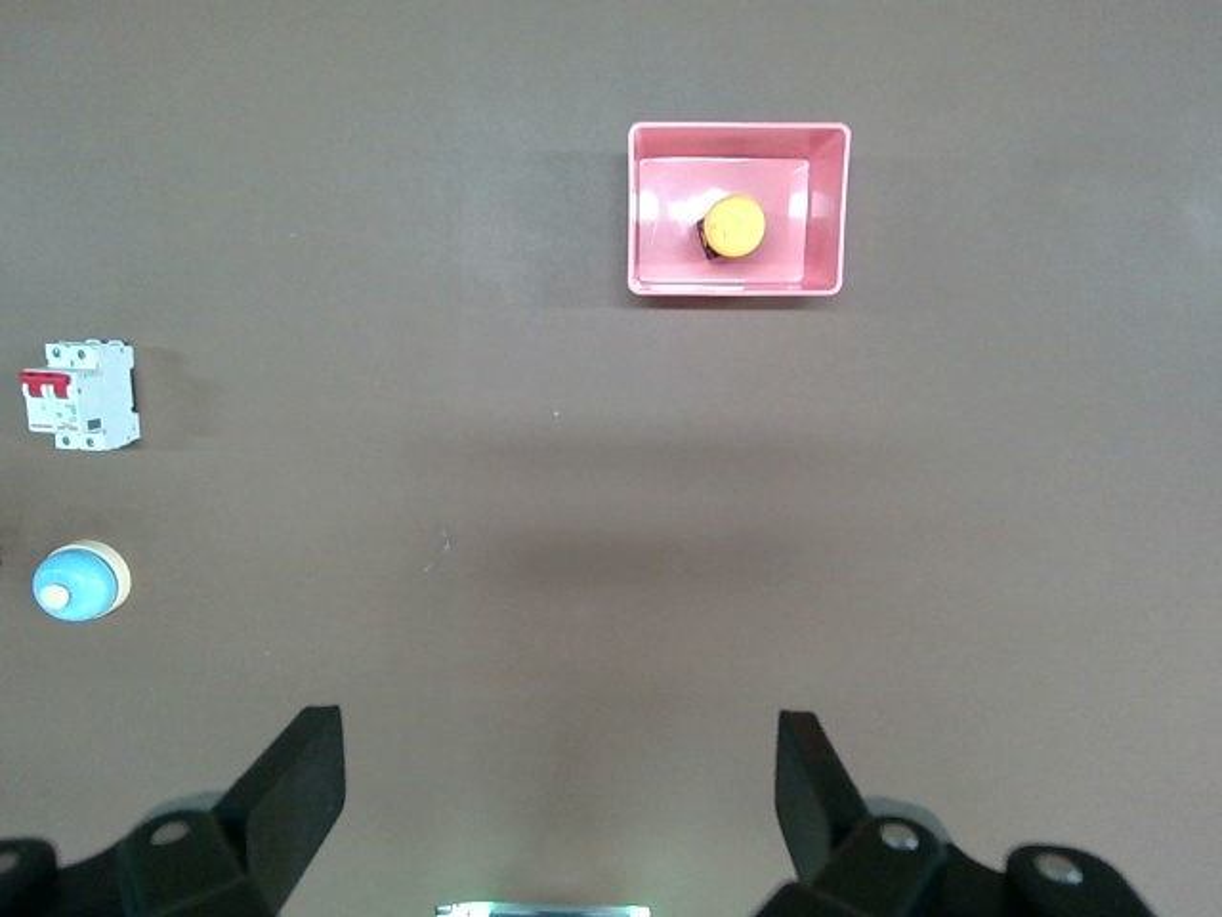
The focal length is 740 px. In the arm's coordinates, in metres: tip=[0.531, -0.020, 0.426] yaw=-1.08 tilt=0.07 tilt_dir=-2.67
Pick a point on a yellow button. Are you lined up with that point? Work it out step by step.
Yellow button: at (736, 220)
Where the gripper would land: (597, 438)
Error right in the picture ≈ 0.093 m
Error up in the picture ≈ 0.153 m
Picture right, in the arm's axes = (cos(yaw), sin(yaw)) = (cos(-1.08), sin(-1.08)) = (0.471, -0.882)
Picture up, in the arm's axes = (-sin(yaw), cos(yaw)) = (0.882, 0.471)
Move = error right × picture right + error up × picture up = 0.093 × (0.471, -0.882) + 0.153 × (0.882, 0.471) = (0.179, -0.010) m
Goal = tip + move = (0.531, -0.020) + (0.179, -0.010) = (0.710, -0.030) m
Distance to move = √(0.179² + (-0.010)²) = 0.179 m
Lined up (within 0.02 m)? 0.179 ≥ 0.02, so no
